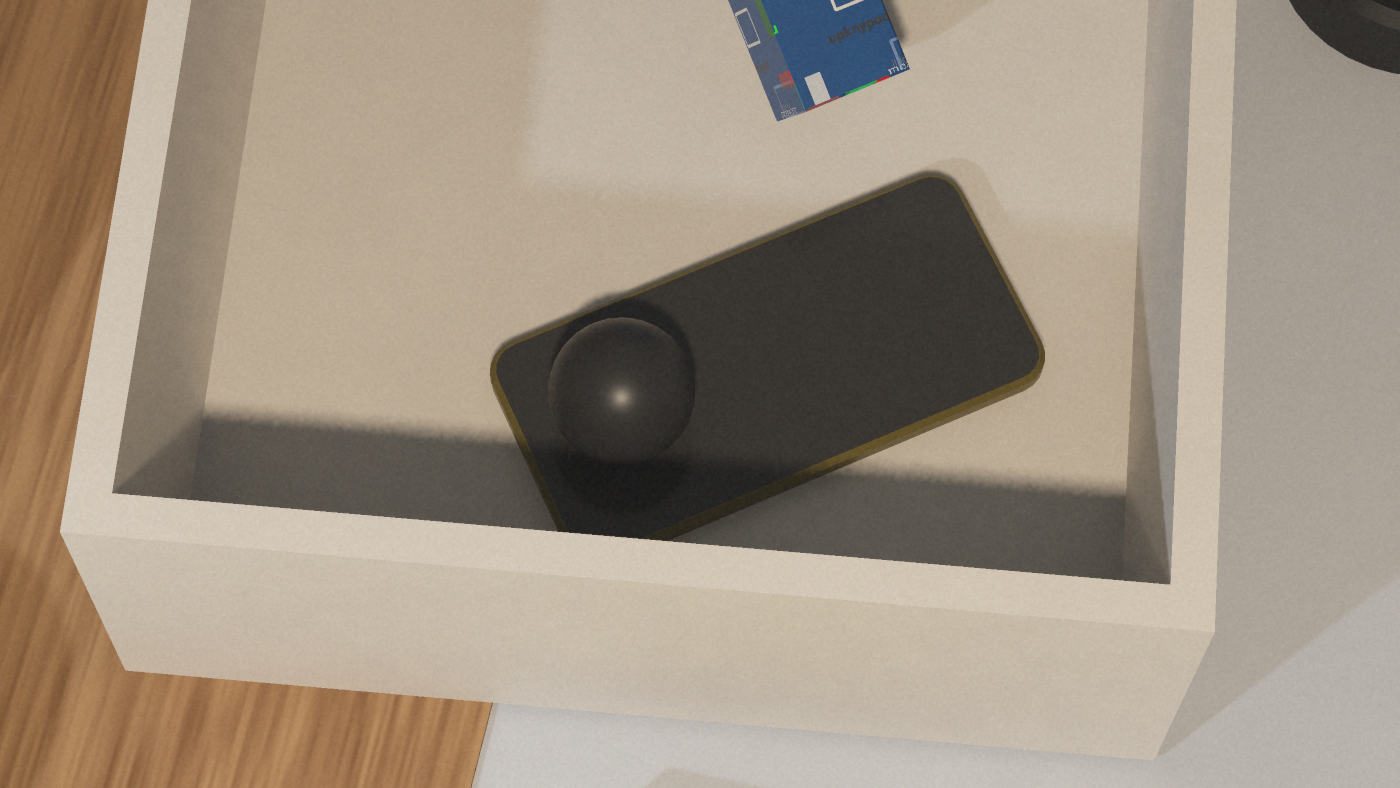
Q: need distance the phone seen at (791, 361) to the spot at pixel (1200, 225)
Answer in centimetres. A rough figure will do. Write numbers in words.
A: Fifteen centimetres.
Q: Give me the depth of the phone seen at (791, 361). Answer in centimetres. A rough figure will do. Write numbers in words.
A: One hundred five centimetres.
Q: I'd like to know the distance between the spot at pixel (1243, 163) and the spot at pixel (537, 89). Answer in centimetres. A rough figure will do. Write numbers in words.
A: Twenty-two centimetres.
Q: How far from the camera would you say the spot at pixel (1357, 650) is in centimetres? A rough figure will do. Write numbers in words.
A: One hundred three centimetres.
